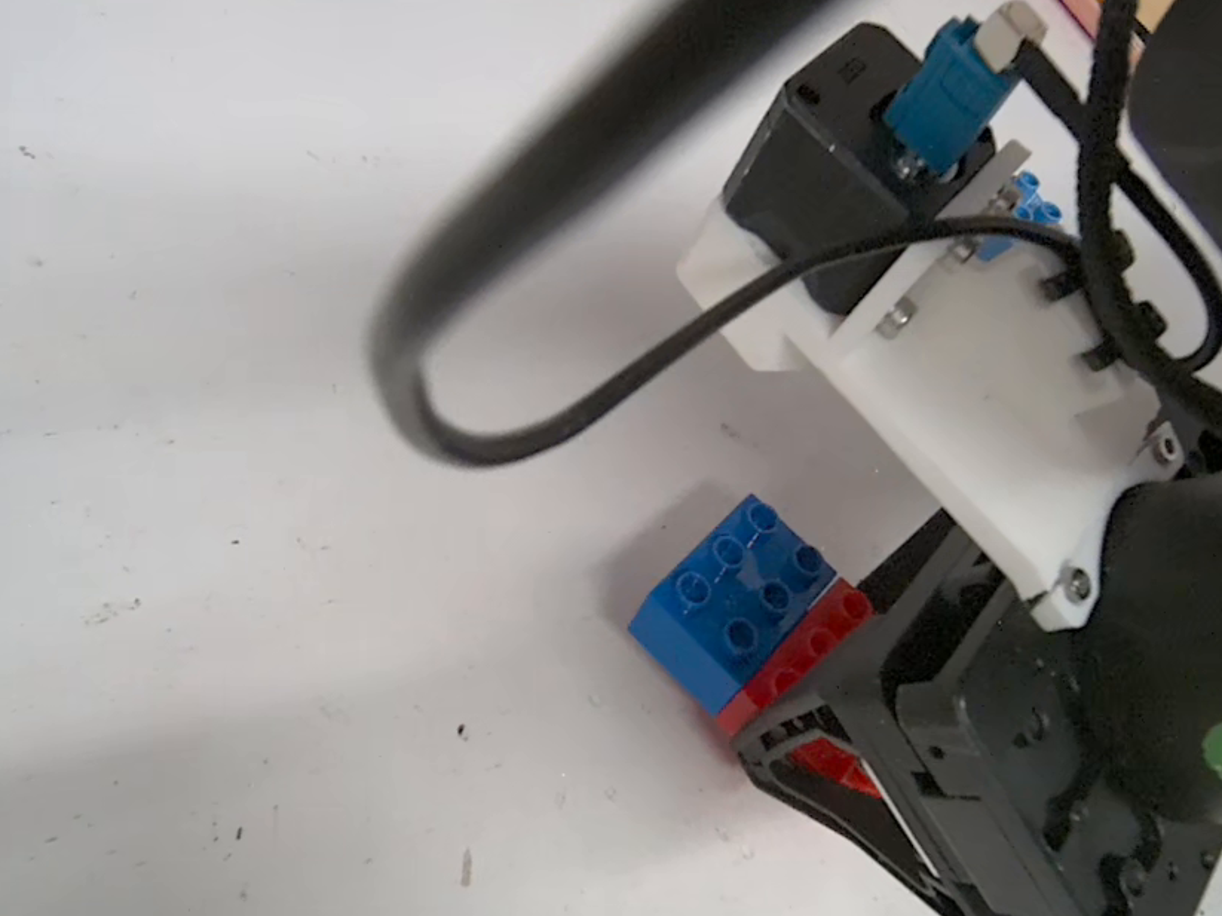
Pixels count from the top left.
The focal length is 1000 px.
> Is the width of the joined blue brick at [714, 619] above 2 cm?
Yes
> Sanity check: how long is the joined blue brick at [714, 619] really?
5.0 cm
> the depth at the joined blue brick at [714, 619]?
26.8 cm
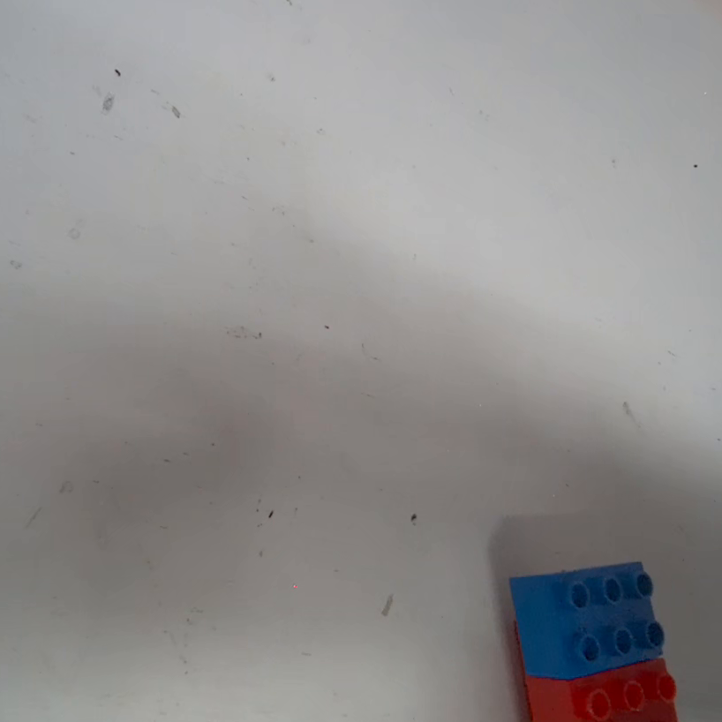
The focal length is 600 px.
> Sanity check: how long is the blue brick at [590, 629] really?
4.9 cm
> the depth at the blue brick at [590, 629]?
20.8 cm
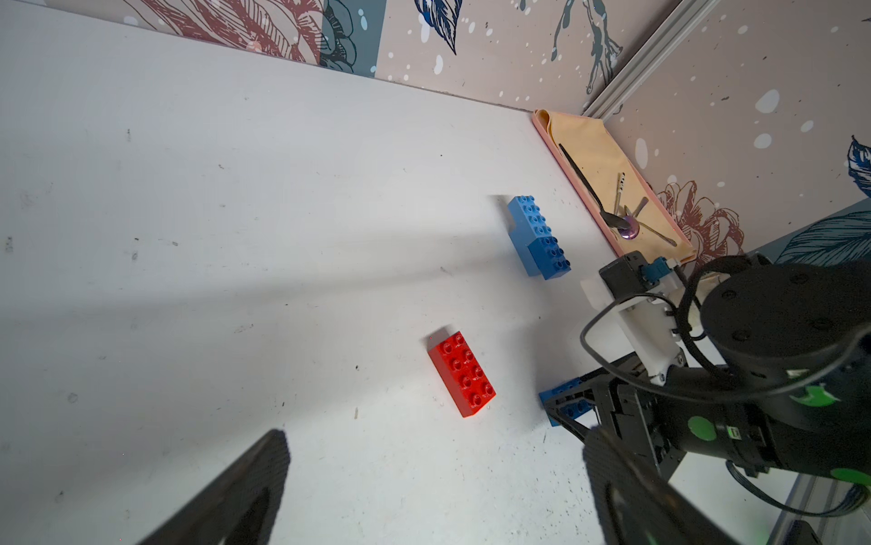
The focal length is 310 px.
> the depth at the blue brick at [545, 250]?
38.4 cm
